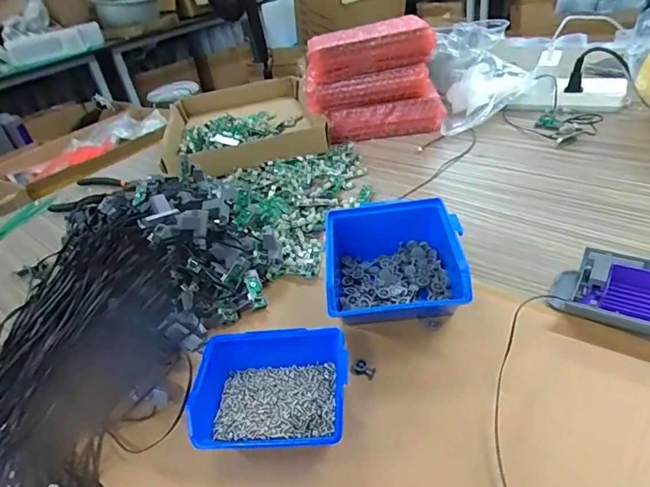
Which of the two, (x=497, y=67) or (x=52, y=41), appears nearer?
(x=497, y=67)

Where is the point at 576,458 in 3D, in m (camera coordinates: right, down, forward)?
(0.159, 0.136, 0.284)

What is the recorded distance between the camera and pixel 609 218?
0.497 metres

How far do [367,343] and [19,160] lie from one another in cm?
165.9

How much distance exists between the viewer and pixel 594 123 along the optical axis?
2.237 ft

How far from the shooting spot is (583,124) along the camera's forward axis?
681mm

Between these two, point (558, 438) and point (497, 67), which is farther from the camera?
point (497, 67)

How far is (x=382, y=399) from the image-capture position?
13.49 inches

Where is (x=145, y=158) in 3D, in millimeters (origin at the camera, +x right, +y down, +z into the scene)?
(-342, -162, 858)

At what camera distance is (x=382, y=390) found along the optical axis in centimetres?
34.9

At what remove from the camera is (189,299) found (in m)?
0.438

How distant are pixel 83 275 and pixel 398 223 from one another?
1.035 ft

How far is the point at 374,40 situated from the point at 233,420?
1.982 feet

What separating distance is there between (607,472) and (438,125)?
1.943ft

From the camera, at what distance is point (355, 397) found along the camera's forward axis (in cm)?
35.0

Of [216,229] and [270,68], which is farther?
[270,68]

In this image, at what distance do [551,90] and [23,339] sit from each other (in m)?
0.810

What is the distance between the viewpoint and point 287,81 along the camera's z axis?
1.039 metres

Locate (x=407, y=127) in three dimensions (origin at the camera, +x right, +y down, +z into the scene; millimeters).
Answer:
(141, -199, 769)

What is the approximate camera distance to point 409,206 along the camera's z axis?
0.450 metres

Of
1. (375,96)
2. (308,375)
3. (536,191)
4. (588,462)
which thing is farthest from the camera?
(375,96)

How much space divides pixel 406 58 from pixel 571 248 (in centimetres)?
41.5

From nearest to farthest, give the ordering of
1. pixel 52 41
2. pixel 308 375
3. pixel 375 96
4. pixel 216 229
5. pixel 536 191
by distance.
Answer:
pixel 308 375 < pixel 216 229 < pixel 536 191 < pixel 375 96 < pixel 52 41
